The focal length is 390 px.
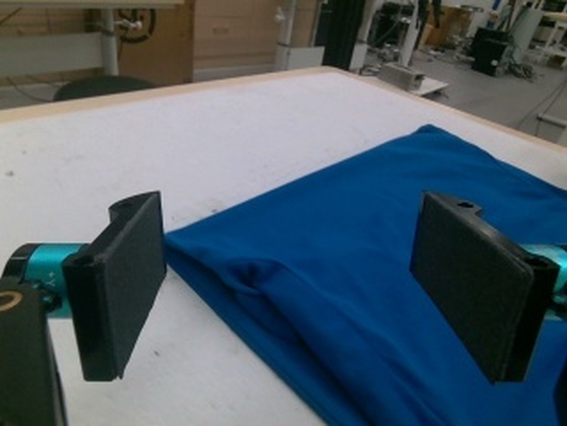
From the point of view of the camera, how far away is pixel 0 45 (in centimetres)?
146.4

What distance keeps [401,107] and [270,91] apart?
7.22 inches

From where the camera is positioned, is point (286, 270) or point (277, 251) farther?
point (277, 251)

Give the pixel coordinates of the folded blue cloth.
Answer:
(411,293)

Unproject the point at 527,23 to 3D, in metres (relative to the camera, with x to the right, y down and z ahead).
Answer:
(2.666, -2.076, 4.405)

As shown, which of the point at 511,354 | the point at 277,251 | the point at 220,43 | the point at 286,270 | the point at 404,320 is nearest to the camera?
the point at 511,354

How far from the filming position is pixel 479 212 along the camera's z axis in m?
0.099

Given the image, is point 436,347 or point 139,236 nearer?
point 139,236

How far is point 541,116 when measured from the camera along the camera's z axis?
343.1 cm

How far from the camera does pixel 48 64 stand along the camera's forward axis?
1629mm

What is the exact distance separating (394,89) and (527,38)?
4.922 meters

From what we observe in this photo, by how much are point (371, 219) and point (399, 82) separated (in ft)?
10.546

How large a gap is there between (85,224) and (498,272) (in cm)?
22.5

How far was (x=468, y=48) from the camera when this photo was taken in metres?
4.527

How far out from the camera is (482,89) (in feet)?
12.858

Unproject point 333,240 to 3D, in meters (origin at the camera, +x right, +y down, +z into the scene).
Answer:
(0.033, 0.018, 0.258)

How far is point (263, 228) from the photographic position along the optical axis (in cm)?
25.5

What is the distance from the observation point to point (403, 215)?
0.988 feet
